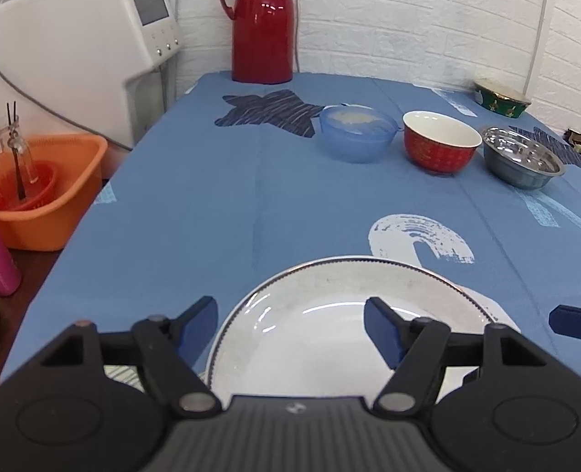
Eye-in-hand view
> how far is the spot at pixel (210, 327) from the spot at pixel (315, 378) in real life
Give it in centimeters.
9.2 cm.
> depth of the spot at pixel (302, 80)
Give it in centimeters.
70.0 cm.
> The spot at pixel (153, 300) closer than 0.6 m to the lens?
Yes.
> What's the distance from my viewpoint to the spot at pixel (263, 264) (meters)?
0.273 m.
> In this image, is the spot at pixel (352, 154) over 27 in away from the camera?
No.
